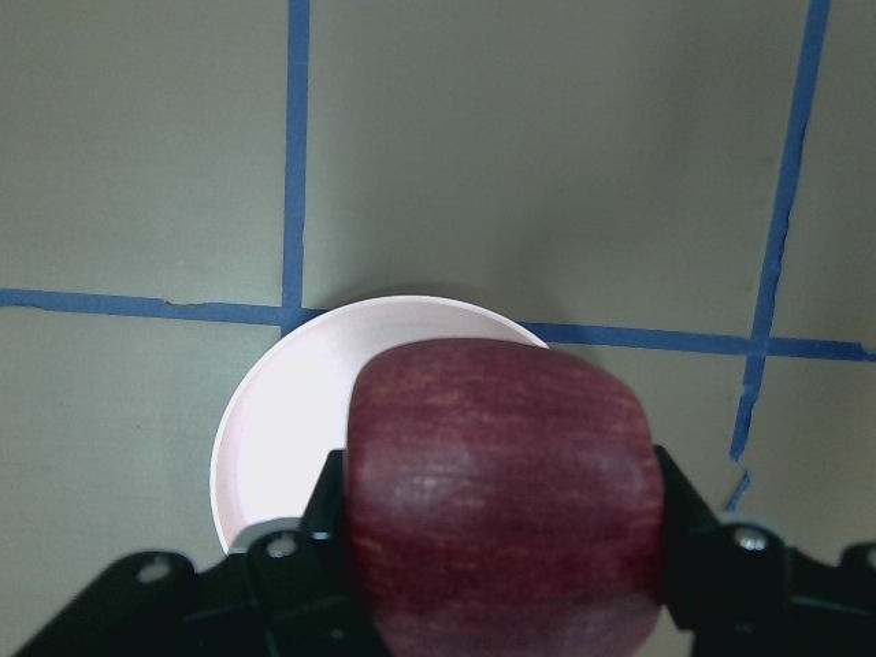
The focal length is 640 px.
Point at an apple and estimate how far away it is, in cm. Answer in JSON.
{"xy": [503, 482], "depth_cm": 11.4}
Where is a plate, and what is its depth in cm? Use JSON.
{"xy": [284, 418], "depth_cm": 32.4}
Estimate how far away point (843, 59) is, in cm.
30.3
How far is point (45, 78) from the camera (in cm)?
30.0
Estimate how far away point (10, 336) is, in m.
0.323
